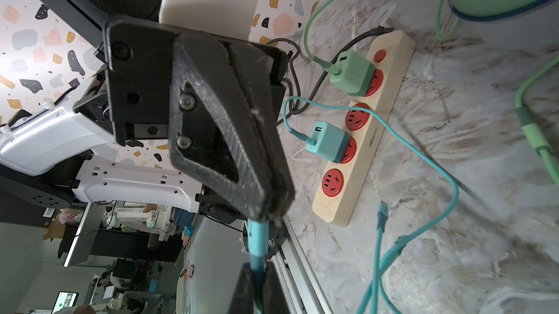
The teal plug located at (331, 138) has a width of 5 cm.
The camera is separated from the teal plug located at (331, 138) by 28 cm.
